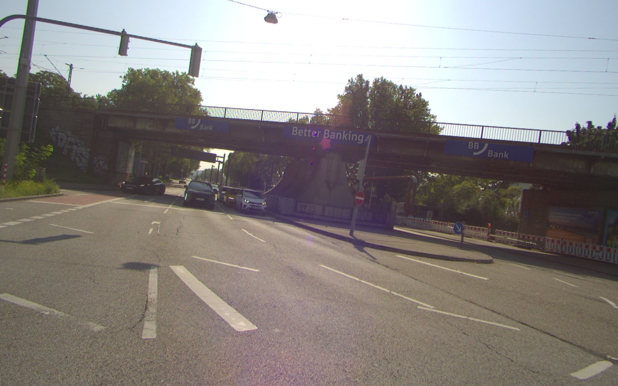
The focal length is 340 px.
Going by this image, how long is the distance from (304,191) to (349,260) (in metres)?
15.3

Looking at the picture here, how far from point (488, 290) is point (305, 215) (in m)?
14.1

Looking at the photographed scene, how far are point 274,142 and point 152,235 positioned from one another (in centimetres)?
1826

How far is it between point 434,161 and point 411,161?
209 centimetres

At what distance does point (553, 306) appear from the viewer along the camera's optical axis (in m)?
6.79

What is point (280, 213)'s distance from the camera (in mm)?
21605

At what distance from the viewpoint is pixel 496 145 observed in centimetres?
2118

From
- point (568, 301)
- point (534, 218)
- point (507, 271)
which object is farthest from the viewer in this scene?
point (534, 218)

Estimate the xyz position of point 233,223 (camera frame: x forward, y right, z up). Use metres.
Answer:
(14.71, -3.29, -1.28)

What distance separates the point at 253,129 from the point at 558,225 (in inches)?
964

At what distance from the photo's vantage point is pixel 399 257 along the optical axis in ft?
36.2

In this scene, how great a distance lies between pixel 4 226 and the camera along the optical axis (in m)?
7.58

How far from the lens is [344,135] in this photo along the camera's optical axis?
23796 millimetres

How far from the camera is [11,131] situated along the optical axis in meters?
14.3

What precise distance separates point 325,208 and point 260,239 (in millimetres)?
14130

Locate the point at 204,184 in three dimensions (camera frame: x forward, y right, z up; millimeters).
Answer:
(22406, -6971, 571)

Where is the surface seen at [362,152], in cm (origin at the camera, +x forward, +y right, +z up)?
(2699, 422, 305)

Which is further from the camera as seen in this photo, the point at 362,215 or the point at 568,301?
the point at 362,215

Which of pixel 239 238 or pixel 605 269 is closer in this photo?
pixel 239 238

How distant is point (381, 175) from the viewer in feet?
159

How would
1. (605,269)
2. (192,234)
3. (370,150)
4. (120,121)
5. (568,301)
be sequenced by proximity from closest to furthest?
1. (568,301)
2. (192,234)
3. (605,269)
4. (370,150)
5. (120,121)

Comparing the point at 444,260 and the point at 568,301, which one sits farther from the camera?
the point at 444,260

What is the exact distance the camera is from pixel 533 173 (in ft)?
75.9
